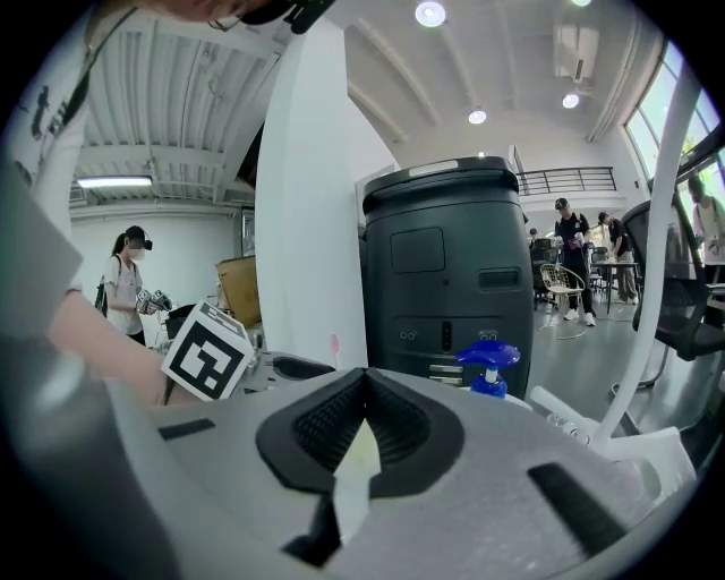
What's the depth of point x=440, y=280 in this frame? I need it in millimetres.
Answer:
455 millimeters
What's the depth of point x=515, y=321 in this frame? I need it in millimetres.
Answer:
373 millimeters
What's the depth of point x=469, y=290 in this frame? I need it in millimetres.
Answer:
421 millimeters
